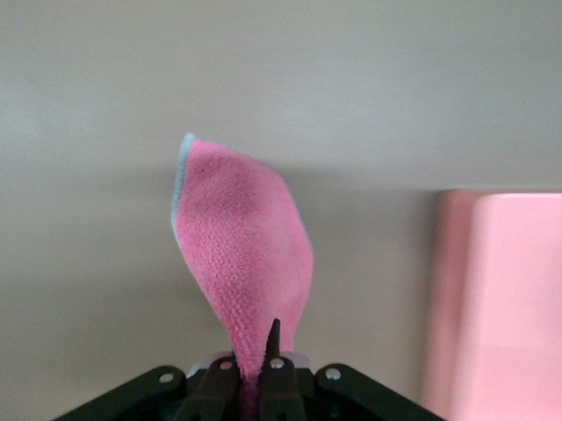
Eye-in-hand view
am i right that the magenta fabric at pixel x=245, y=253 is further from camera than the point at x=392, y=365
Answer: No
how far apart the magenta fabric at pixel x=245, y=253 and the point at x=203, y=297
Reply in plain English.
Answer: Best guess: 31 cm.
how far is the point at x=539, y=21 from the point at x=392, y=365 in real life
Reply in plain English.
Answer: 41 cm or so.
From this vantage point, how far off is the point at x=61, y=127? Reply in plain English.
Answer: Maybe 39 cm.
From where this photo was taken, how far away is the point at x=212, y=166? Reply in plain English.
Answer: Somewhere near 15 cm.
